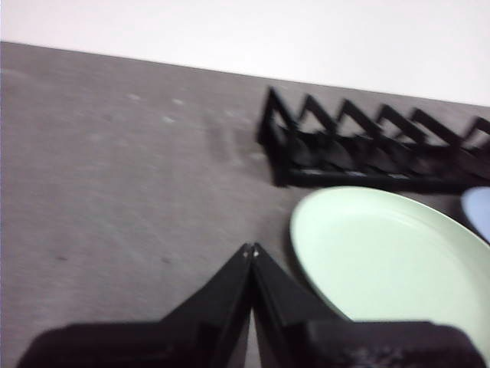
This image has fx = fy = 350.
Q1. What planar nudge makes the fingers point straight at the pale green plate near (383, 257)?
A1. 12.2 centimeters right, then 10.3 centimeters down

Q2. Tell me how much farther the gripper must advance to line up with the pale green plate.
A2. 16.2 centimeters

